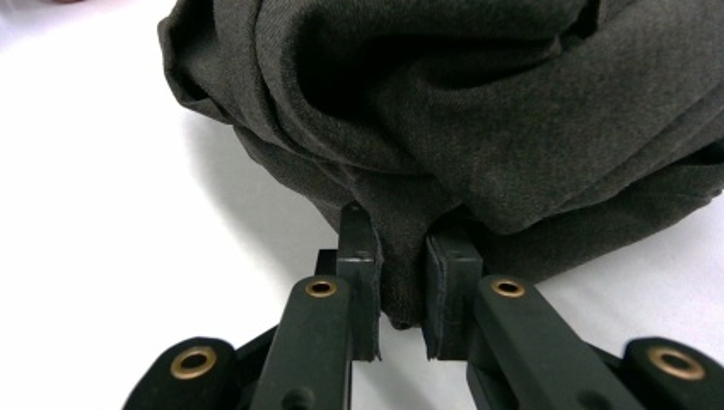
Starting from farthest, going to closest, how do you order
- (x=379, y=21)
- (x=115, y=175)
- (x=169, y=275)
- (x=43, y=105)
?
(x=43, y=105)
(x=115, y=175)
(x=169, y=275)
(x=379, y=21)

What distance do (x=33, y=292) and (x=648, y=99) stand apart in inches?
7.96

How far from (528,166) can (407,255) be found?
32mm

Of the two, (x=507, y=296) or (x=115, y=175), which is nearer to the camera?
(x=507, y=296)

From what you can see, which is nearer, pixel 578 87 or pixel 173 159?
pixel 578 87

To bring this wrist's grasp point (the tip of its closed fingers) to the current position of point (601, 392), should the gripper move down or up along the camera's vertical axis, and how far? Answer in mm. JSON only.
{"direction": "down", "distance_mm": 19}

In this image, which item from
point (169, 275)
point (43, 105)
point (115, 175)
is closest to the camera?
point (169, 275)

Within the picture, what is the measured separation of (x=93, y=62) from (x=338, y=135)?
238 mm

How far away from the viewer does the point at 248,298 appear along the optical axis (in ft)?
0.472

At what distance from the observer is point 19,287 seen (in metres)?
0.144

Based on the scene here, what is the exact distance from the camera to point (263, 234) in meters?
0.159

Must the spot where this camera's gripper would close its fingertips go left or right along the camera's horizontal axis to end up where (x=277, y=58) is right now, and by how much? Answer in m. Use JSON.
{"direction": "left", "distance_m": 0.024}

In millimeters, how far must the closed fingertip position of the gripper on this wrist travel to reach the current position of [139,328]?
101

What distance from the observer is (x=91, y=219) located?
0.531 feet

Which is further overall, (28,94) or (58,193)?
(28,94)

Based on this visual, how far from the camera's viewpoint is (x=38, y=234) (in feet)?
0.515

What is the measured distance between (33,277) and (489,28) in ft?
0.600

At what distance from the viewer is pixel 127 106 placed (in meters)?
0.206

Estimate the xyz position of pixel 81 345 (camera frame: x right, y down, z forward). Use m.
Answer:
(-0.100, 0.051, 0.132)

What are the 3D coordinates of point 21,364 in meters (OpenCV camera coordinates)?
(-0.118, 0.056, 0.129)

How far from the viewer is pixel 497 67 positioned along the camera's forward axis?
0.223 ft

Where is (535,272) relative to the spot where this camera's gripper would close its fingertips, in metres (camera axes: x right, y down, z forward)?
(0.046, 0.015, 0.003)

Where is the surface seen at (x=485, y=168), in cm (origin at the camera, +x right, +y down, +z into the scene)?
(2.5, -0.7, 7.5)

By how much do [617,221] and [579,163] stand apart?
0.057 metres

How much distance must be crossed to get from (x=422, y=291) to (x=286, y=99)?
2.14 inches

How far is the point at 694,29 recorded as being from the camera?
0.065 meters

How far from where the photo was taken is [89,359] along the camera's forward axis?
0.129 m
